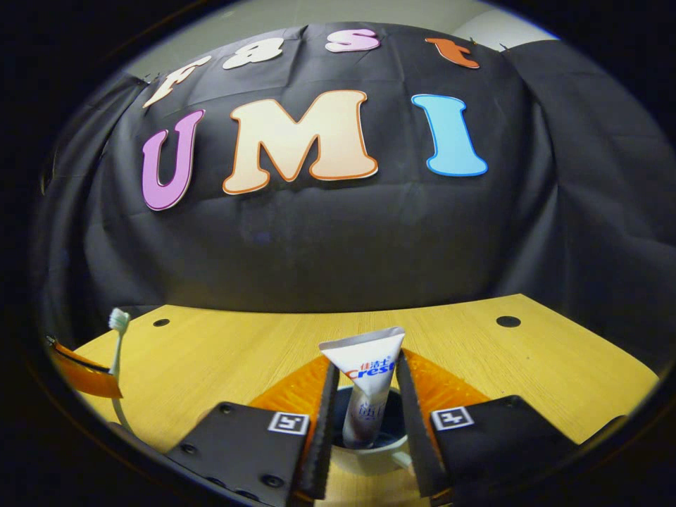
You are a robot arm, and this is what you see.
**is the surface at (177, 305) more distant from the lens than the surface at (370, 113)
Yes or no?**
yes

**is the surface at (293, 336) more distant from the lens than the surface at (348, 275)
Yes or no?**
no

**is the surface at (421, 381) more distant from the lens than the surface at (329, 272)
Yes or no?**
no

**What is the distance between the camera and the surface at (470, 239) in millimetres?**
About 496 millimeters.

**Judging from the image, how far is the surface at (421, 381) from the surface at (329, 272) in millimetres?**
I'd say 439 millimeters.

